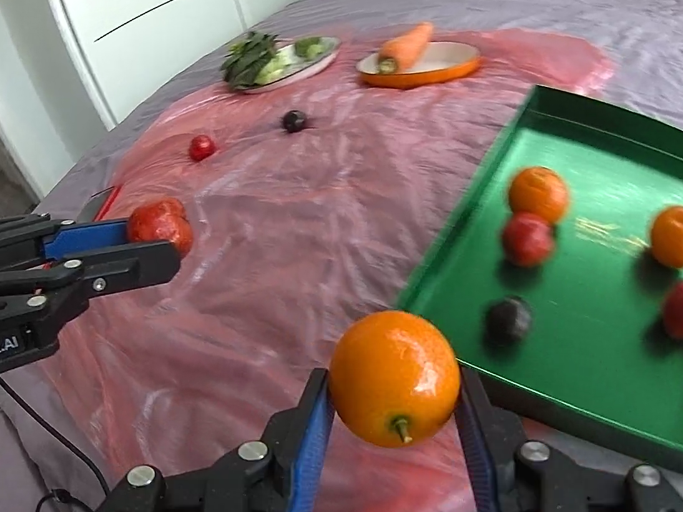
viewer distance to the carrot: 44.3 cm
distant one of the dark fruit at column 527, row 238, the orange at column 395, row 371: The dark fruit
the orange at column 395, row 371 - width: 3.8 cm
